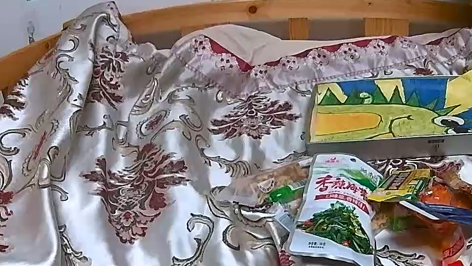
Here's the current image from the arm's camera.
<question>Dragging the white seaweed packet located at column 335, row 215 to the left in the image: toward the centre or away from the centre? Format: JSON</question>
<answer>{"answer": "toward the centre"}</answer>
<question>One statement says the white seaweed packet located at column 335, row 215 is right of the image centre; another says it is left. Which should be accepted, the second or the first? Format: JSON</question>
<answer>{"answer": "the first"}</answer>
